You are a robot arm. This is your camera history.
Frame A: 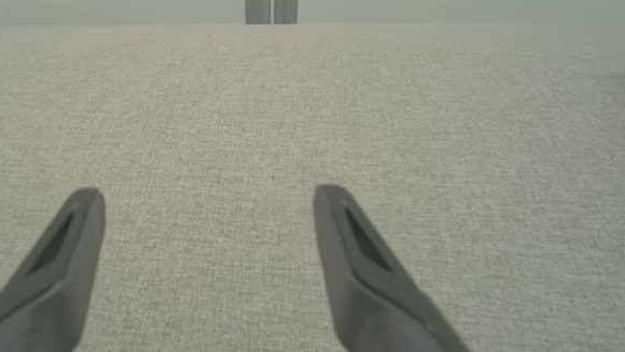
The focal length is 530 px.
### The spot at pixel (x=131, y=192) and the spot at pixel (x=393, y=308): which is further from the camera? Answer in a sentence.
Of the two, the spot at pixel (x=131, y=192) and the spot at pixel (x=393, y=308), the farther is the spot at pixel (x=131, y=192).

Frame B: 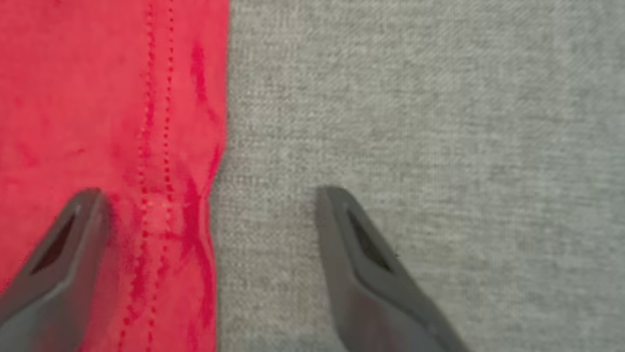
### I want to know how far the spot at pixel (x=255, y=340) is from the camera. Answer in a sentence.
Along the camera's viewing axis, the spot at pixel (x=255, y=340) is 9.9 cm out.

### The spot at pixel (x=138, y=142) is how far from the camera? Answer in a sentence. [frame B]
The photo places the spot at pixel (x=138, y=142) at a depth of 10.1 cm.

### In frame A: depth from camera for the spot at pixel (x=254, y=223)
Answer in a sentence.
The distance between the lens and the spot at pixel (x=254, y=223) is 24.3 cm.

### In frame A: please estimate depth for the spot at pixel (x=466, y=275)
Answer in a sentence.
The photo places the spot at pixel (x=466, y=275) at a depth of 23.3 cm.

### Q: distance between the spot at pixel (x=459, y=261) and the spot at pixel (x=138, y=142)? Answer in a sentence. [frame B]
The real-world distance between the spot at pixel (x=459, y=261) and the spot at pixel (x=138, y=142) is approximately 6.4 cm.

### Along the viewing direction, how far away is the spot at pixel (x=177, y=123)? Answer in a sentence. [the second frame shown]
The z-distance from the camera to the spot at pixel (x=177, y=123) is 10.3 cm.

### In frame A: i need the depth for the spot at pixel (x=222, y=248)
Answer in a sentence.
The camera sees the spot at pixel (x=222, y=248) at a depth of 23.0 cm.

